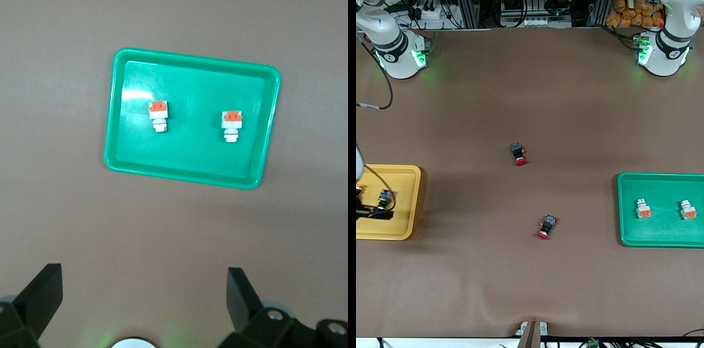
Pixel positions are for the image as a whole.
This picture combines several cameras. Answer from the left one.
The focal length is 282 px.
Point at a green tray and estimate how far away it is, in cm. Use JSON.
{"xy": [193, 163], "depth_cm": 61.9}
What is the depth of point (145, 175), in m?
0.607
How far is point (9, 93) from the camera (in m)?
0.609
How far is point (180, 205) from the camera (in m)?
0.638
